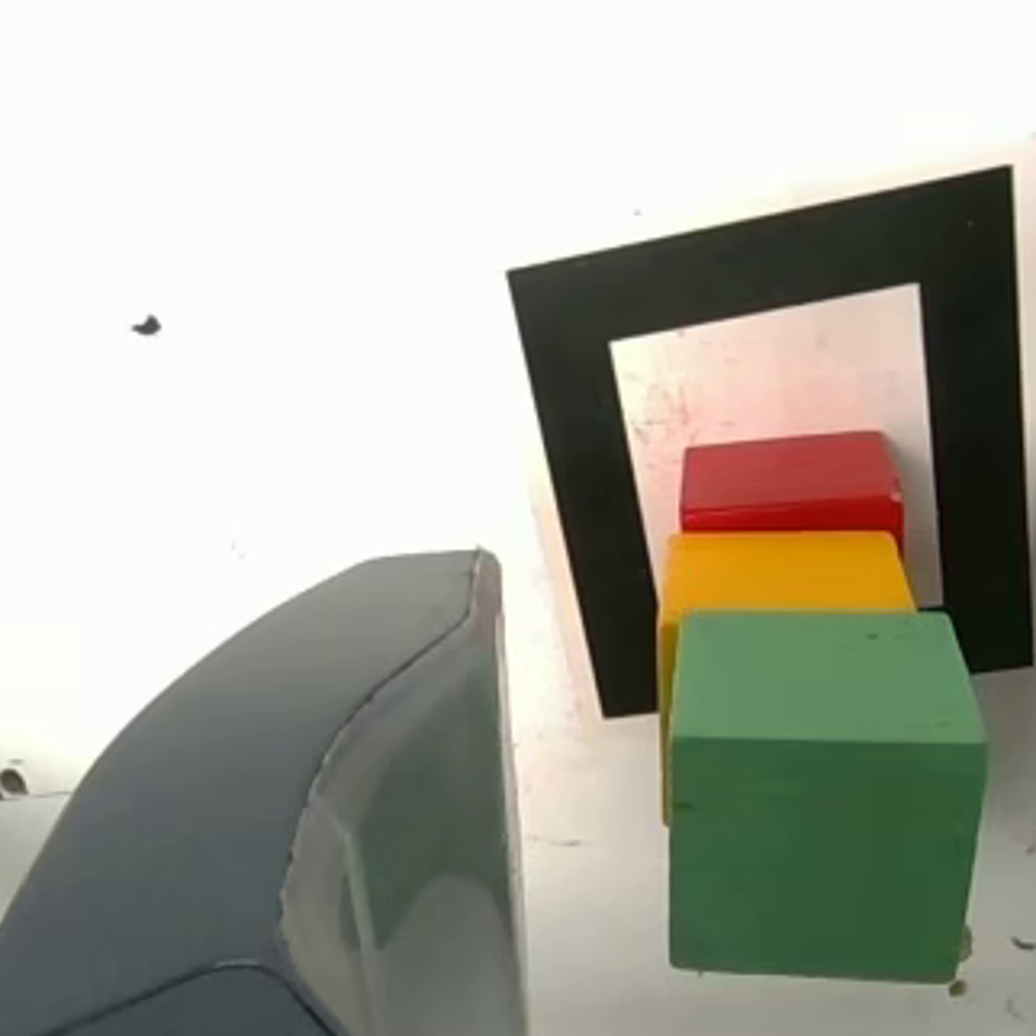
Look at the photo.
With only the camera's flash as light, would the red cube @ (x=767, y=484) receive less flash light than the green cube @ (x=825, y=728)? Yes.
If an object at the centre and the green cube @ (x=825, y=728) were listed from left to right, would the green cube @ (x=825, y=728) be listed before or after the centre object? After.
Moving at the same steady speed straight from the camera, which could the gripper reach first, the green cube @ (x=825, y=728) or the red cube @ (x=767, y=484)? The green cube.
